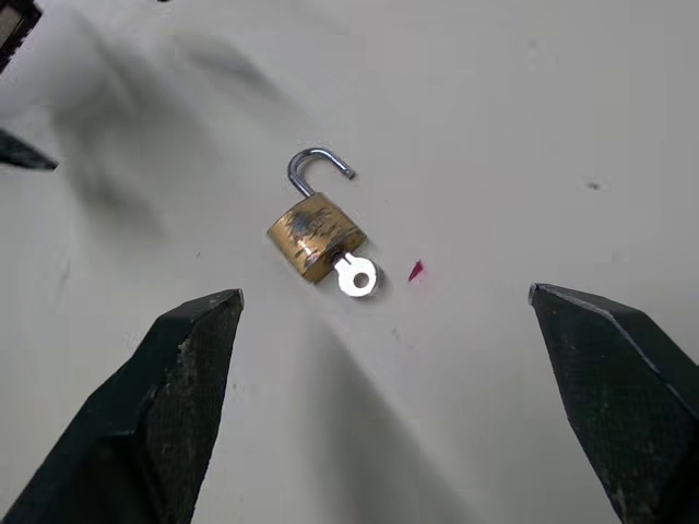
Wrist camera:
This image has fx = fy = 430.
- If you stretched a string from the key at (356, 276) straight to pixel (625, 426), how long would it be? Report lengths in inches.
= 3.4
- What is the depth value of the key at (356, 276)? Report lengths in inches.
= 5.5
- Checking: how far is pixel (330, 282) from my camera right now? Report lengths in inches.
= 5.7
- From this vantage point, how far off is pixel (184, 36)? Report lengths in inches.
= 9.1
- From this vantage point, how far off is pixel (320, 285)? Report lengths in inches.
= 5.7
- Which of pixel (625, 426) and pixel (378, 408) is at the front, depth-wise?
= pixel (625, 426)
- What depth does the camera see pixel (424, 345) at? Report lengths in inches.
= 4.9
